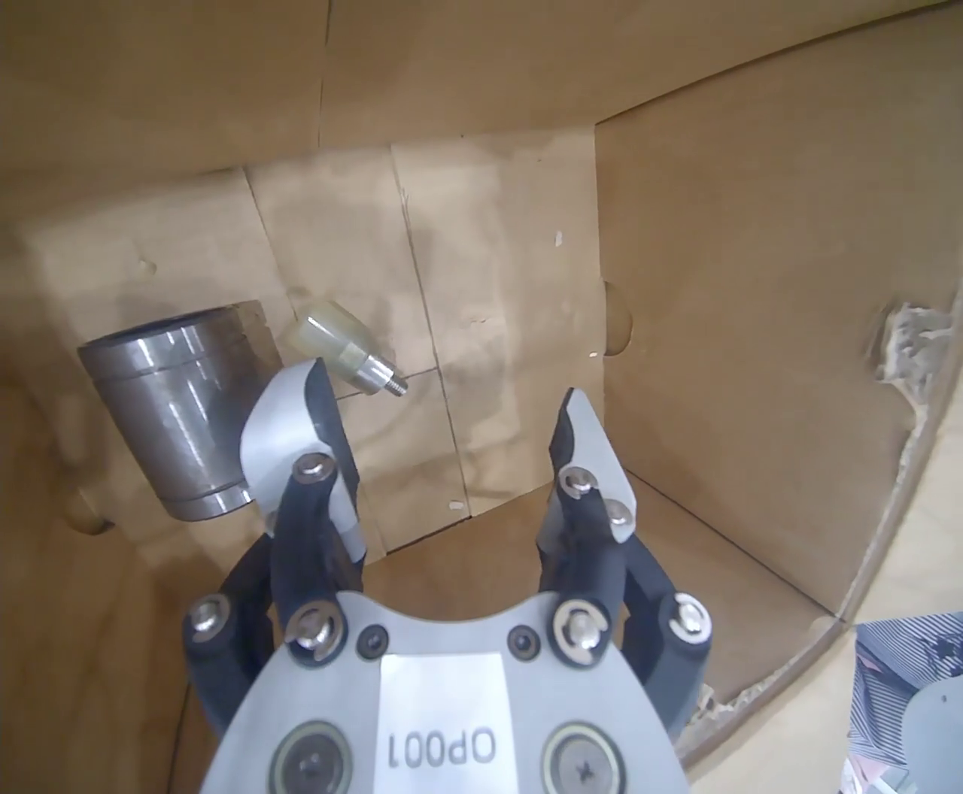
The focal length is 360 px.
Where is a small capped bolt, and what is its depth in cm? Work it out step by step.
Pixel: (341, 350)
Endpoints: (298, 315), (407, 385)
Span in the image = sqrt((407 - 298)^2 + (385 - 315)^2) = 130 px
Physical span: about 6.2 cm
Distance = focal length * physical span / span in the image = 360 * 6.2 / 130 = 17.2 cm
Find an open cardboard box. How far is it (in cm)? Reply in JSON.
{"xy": [753, 301], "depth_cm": 14.3}
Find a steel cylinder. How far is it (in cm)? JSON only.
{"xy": [170, 422], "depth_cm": 11.6}
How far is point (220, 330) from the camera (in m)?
0.123
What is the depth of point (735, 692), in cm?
13.1
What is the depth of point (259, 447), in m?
0.097
